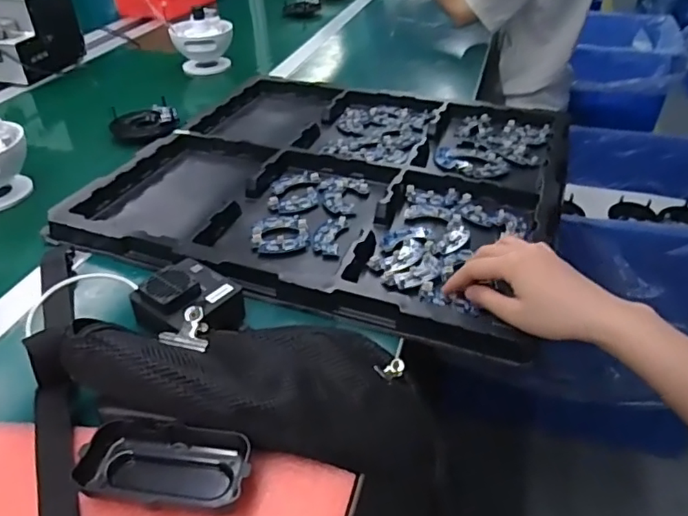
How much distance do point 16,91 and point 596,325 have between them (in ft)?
3.481

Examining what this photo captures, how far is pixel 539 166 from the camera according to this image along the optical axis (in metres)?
0.737

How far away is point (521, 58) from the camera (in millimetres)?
1299

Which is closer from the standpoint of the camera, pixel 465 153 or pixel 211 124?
pixel 465 153

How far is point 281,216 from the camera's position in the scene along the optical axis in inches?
24.98

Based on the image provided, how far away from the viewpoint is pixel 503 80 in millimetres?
1338

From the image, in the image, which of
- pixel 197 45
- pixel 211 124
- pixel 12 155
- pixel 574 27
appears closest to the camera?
pixel 12 155

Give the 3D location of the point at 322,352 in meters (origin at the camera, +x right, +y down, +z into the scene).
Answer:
(-0.017, 0.073, 0.427)

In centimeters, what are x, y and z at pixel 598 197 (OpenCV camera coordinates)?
(59.4, -14.0, 129.6)

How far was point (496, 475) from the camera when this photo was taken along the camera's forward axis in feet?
3.590

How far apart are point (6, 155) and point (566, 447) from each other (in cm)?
111.0

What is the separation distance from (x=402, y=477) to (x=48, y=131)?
97.6 centimetres

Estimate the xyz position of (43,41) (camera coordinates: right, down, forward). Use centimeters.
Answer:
(-56.0, -40.3, 101.8)

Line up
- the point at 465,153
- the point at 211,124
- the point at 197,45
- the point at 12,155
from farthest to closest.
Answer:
the point at 197,45 → the point at 211,124 → the point at 465,153 → the point at 12,155

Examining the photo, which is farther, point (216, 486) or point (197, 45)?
point (197, 45)

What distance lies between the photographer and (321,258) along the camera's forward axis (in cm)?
58.3

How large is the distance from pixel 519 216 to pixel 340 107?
0.360 meters

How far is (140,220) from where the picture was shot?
2.046ft

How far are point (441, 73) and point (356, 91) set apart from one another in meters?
0.448

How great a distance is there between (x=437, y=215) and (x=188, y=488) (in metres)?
0.395

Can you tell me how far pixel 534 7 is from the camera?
1.203 m

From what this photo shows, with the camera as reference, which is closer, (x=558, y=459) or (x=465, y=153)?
(x=465, y=153)

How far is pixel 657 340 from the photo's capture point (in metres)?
0.393
